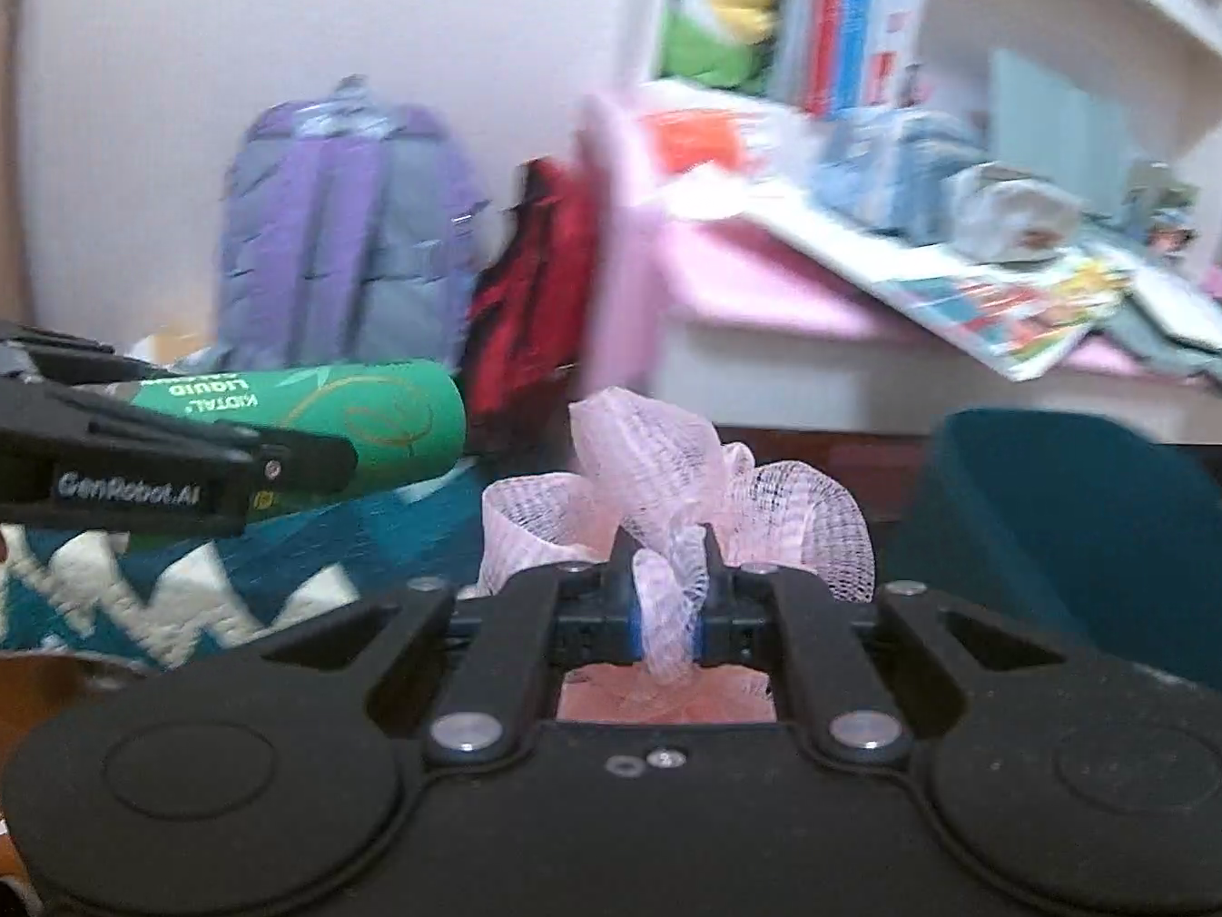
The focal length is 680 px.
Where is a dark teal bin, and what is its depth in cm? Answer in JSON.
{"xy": [1058, 520], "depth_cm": 39.9}
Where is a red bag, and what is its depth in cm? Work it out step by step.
Pixel: (528, 307)
Edges: (506, 448), (553, 159)
Size in pixels = √((553 − 506)² + (448 − 159)²) = 293 px
Physical size ≈ 33.7 cm
Depth = focal length × physical size ÷ size in pixels = 680 × 33.7 ÷ 293 = 78.2 cm
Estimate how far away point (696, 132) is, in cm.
60.5
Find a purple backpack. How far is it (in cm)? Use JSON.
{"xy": [347, 258], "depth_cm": 72.3}
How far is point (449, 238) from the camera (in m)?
0.787
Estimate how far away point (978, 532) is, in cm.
25.3
